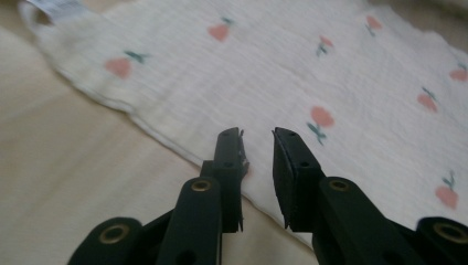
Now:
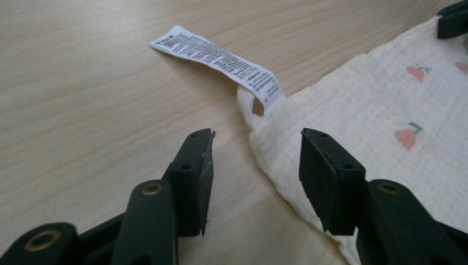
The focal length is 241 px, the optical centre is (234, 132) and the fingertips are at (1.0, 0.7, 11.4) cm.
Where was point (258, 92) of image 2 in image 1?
[43, 4]
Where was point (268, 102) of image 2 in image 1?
[59, 13]
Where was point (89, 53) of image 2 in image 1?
out of view
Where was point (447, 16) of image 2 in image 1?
out of view
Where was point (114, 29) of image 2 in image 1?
out of view
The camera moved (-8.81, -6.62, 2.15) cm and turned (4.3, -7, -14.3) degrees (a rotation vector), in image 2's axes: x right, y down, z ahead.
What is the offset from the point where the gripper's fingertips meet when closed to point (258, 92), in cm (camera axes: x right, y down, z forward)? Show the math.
Match in image 1: (43, 4)
Lens distortion: small
Without the rotation = (43, 4) rotated by (-4.3, 7, 14.3) degrees = (123, 0)
Disparity in x = 123 - 258 = -135 px
Pixels from centre = 123 - 234 = -111 px
Depth = (focal length × move right - pixels from centre × move ahead) / disparity = (241 × (-8.81) - (-111) × 2.15) / (-135) = (-2123.21 - (-238.65)) / (-135) = -1884.56 / (-135) = 14.0 cm
Right of the camera = (x - centre x) × depth / focal length = (258 - 234) × 14.0 / 241 = 1.4 cm
Down from the camera = (y - centre y) × depth / focal length = (92 - 132) × 14.0 / 241 = -2.3 cm
From the fingertips = (right, down, depth) - fingertips = (1.4, -2.3, 14.0) - (1.0, 0.7, 11.4) = (0.4, -3.0, 2.6) cm
If I closed now, would that point be between the fingertips? no
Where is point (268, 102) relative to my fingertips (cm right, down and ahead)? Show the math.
Match in image 1: (59, 13)
Lens distortion: small
Without the rotation = (59, 13) rotated by (-4.3, 7, 14.3) degrees = (134, 10)
Disparity in x = 134 - 268 = -134 px
Pixels from centre = 134 - 234 = -100 px
Depth = (focal length × move right - pixels from centre × move ahead) / disparity = (241 × (-8.81) - (-100) × 2.15) / (-134) = (-2123.21 - (-215)) / (-134) = -1908.21 / (-134) = 14.2 cm
Right of the camera = (x - centre x) × depth / focal length = (268 - 234) × 14.2 / 241 = 2.0 cm
Down from the camera = (y - centre y) × depth / focal length = (102 - 132) × 14.2 / 241 = -1.8 cm
From the fingertips = (right, down, depth) - fingertips = (2.0, -1.8, 14.2) - (1.0, 0.7, 11.4) = (1.0, -2.5, 2.8) cm
If I closed now, would that point be between the fingertips? no
